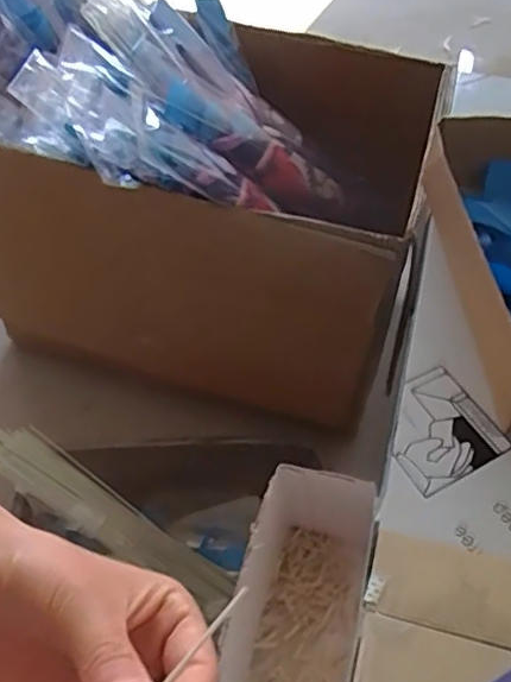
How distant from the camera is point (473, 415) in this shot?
21.87 inches

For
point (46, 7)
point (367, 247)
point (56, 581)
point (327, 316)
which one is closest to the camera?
point (56, 581)

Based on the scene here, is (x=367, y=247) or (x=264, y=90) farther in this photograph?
(x=264, y=90)

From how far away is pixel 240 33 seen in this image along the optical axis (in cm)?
110.3

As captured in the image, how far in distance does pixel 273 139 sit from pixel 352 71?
0.269 metres

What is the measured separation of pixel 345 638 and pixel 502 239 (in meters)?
0.395

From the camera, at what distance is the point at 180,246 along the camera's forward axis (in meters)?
0.882

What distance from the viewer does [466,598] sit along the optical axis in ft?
1.493

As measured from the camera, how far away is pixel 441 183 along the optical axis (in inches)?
25.75

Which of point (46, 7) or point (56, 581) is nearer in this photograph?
point (56, 581)

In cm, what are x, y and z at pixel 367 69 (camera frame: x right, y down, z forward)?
(17.2, -41.3, 107.2)

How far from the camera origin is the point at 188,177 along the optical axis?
2.457ft

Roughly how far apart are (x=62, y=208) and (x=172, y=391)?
0.321 m

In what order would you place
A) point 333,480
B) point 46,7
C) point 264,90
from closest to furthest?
point 333,480
point 46,7
point 264,90

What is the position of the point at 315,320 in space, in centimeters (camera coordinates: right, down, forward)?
(7.8, -2.7, 90.3)

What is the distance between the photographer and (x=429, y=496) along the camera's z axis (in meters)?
0.508

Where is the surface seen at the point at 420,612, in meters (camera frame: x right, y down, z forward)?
(0.108, 0.178, 0.447)

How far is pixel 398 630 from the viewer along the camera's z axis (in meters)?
0.439

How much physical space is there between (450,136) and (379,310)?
0.247 m

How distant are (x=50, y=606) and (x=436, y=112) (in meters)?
0.893

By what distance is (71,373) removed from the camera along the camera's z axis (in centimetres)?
105.4

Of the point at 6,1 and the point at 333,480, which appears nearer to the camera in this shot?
the point at 333,480

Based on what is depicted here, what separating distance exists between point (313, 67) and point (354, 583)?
82.4cm
